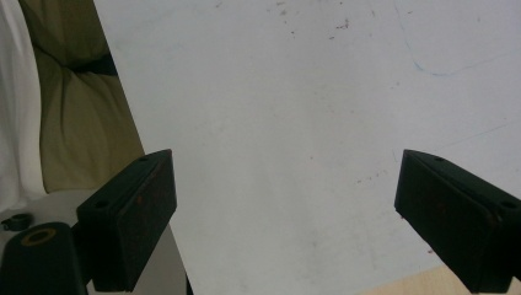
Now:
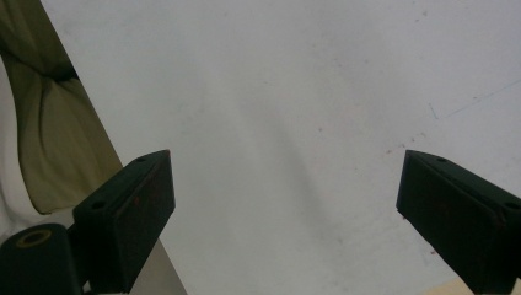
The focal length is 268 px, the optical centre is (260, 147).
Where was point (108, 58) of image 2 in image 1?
[150, 75]
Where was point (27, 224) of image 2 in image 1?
[31, 200]
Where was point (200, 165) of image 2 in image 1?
[214, 172]
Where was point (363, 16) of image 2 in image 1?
[354, 78]
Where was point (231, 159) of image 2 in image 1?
[239, 171]
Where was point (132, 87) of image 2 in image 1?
[166, 102]
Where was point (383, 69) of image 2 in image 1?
[364, 119]
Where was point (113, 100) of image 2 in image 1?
[149, 110]
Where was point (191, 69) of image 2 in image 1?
[217, 96]
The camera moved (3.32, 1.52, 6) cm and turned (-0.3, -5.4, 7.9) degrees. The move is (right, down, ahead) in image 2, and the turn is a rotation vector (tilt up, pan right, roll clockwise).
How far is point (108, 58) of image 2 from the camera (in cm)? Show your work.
Match in image 1: (150, 75)
Lens distortion: small
Corrected for the turn = (150, 75) rotated by (0.3, 5.4, -7.9) degrees = (170, 90)
Shift in x = 170 - 108 = 62 px
Pixels from centre = 170 - 260 = -90 px
Depth = (focal length × move right - pixels from centre × move ahead) / shift = (268 × 3.32 - (-90) × 6) / 62 = (889.76 - (-540)) / 62 = 1429.76 / 62 = 23.1 cm
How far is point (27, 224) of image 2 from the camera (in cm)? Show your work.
Match in image 1: (31, 200)
Lens distortion: small
Corrected for the turn = (31, 200) rotated by (0.3, 5.4, -7.9) degrees = (80, 222)
Shift in x = 80 - 27 = 53 px
Pixels from centre = 80 - 260 = -180 px
Depth = (focal length × move right - pixels from centre × move ahead) / shift = (268 × 3.32 - (-180) × 6) / 53 = (889.76 - (-1080)) / 53 = 1969.76 / 53 = 37.2 cm
